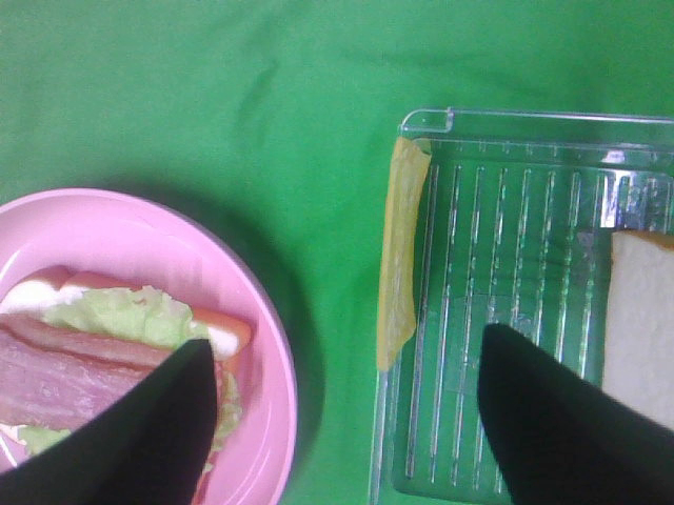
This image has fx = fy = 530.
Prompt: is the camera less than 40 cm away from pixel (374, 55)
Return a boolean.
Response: True

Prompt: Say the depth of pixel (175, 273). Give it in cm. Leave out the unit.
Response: 28.0

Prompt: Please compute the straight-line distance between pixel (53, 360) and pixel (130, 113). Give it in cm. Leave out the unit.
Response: 13.3

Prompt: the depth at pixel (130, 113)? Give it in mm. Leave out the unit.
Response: 284

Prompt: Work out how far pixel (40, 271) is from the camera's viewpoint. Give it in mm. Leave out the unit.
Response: 280

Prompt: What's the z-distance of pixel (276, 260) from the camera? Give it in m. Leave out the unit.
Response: 0.278

